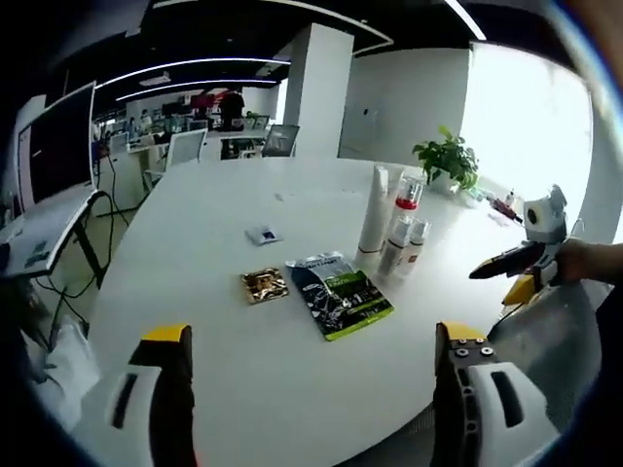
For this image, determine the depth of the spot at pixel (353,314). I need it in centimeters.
26.7 cm
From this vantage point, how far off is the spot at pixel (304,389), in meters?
0.173 m
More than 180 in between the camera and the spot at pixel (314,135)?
no
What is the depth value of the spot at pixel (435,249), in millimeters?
443 mm
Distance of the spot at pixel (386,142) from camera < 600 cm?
yes
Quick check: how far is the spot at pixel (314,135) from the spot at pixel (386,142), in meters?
1.126 m
